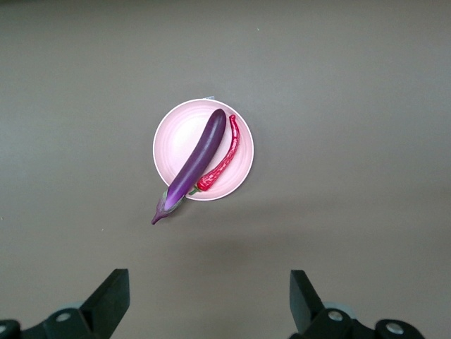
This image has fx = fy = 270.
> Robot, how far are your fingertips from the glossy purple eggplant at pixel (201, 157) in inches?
14.3 inches
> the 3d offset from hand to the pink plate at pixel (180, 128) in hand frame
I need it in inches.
3.3 inches to the left, 4.5 inches up and 15.6 inches forward
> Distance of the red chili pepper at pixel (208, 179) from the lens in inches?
21.2 inches
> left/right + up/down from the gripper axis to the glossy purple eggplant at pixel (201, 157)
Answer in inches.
1.6 inches to the left and 2.4 inches up
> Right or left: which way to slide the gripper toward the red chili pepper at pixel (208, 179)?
left
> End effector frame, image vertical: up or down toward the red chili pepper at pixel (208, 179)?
up
